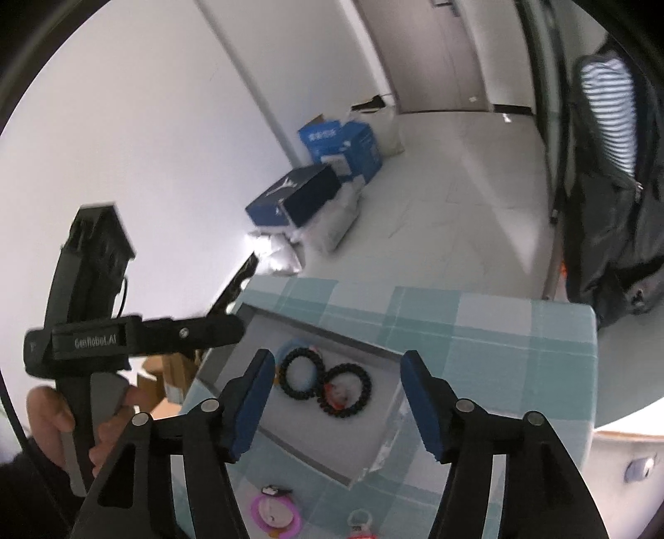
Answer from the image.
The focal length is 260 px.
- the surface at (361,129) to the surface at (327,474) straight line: 1.35 meters
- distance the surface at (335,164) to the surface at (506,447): 1.35 meters
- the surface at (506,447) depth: 0.06 meters
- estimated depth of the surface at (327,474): 0.13 meters
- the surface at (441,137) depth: 1.35 meters
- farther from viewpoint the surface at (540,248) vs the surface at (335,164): the surface at (335,164)
